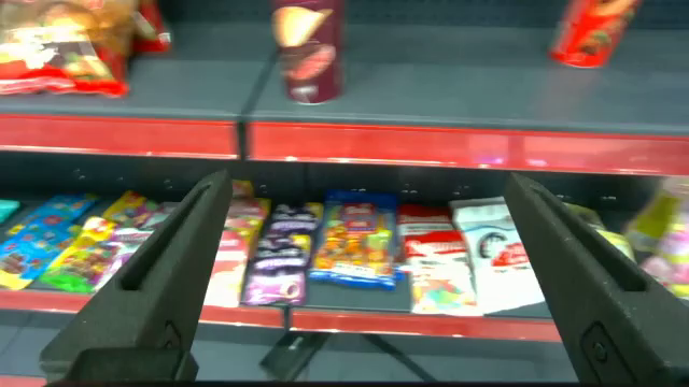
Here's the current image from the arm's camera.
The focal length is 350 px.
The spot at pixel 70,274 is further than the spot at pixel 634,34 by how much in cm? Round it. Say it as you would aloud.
nineteen centimetres

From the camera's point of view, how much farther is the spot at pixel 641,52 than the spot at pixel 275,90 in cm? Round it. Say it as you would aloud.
nine centimetres

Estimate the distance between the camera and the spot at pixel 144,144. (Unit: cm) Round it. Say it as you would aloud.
thirty-nine centimetres

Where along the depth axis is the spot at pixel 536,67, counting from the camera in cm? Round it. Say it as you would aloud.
forty-six centimetres

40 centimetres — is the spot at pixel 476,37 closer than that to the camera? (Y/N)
N

